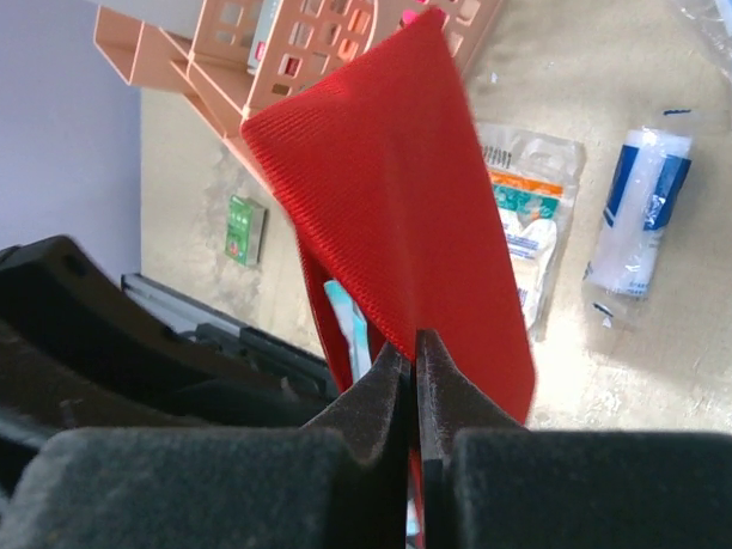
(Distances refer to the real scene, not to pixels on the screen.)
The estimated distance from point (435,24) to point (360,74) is 46 millimeters.
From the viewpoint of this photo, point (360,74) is 123 millimeters away.
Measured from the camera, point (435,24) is 153 millimeters away.
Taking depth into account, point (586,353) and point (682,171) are 114 millimeters apart.
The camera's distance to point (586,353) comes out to 294 millimeters.
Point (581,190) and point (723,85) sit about 84 millimeters from each other.
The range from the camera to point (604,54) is 272 millimeters.
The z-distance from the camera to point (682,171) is 236 millimeters.
